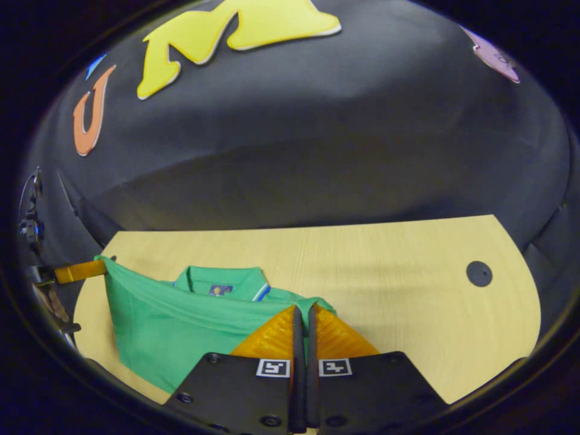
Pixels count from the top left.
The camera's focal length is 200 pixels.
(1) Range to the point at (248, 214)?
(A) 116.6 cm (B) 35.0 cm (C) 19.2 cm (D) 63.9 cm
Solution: B
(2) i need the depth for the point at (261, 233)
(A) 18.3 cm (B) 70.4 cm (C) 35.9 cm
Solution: C
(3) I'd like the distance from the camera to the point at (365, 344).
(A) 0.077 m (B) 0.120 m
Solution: A
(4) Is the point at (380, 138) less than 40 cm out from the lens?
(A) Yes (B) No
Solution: A
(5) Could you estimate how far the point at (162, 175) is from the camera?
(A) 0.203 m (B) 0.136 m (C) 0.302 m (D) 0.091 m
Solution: C
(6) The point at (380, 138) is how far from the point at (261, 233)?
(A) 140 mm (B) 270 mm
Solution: B
